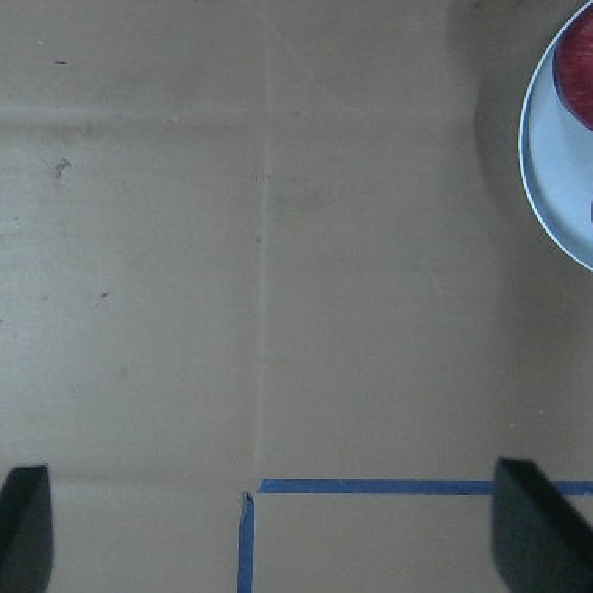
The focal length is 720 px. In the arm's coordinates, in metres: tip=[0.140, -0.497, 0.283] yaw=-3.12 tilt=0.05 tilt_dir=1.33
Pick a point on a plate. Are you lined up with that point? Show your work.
Plate: at (565, 156)
Spot straight below the gripper: (241, 250)
Offset right in the image ≈ 0.186 m
Offset up in the image ≈ 0.055 m
Image right, in the arm's axes = (cos(yaw), sin(yaw)) = (cos(-3.12), sin(-3.12)) = (-1.000, -0.022)
Image up, in the arm's axes = (-sin(yaw), cos(yaw)) = (0.022, -1.000)
Move = offset right * image right + offset up * image up = 0.186 * (-1.000, -0.022) + 0.055 * (0.022, -1.000) = (-0.185, -0.059) m
Goal = tip + move = (0.140, -0.497) + (-0.185, -0.059) = (-0.045, -0.556) m
Length of the move = sqrt((-0.185)^2 + (-0.059)^2) = 0.194 m
Lined up (within 0.02 m)? 0.194 >= 0.02, so no
